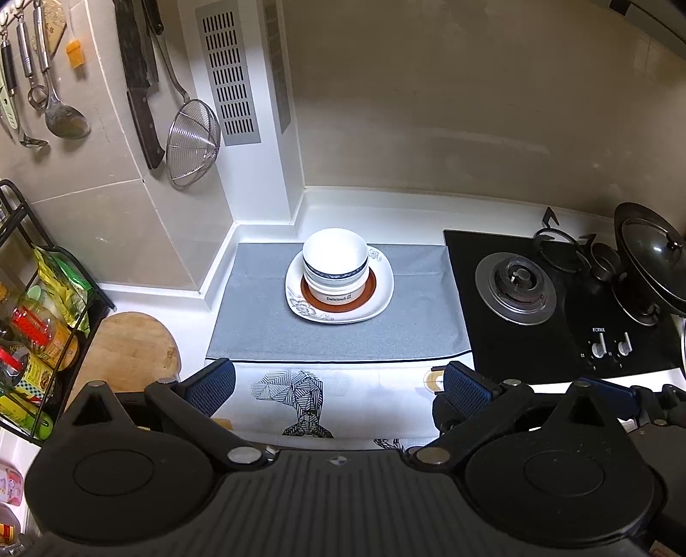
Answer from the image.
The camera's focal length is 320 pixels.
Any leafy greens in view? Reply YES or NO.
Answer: NO
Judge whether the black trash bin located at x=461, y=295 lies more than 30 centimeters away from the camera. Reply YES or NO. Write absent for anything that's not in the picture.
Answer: absent
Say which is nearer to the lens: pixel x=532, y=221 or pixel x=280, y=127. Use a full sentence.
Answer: Comparing pixel x=532, y=221 with pixel x=280, y=127, the nearer to the camera is pixel x=280, y=127.
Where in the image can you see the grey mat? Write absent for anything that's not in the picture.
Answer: x=335, y=334
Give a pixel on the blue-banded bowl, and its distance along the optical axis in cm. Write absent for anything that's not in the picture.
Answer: x=335, y=274, 55.9 centimeters
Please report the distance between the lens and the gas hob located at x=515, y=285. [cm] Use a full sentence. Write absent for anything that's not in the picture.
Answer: In this image, the depth of the gas hob located at x=515, y=285 is roughly 61.4 centimeters.
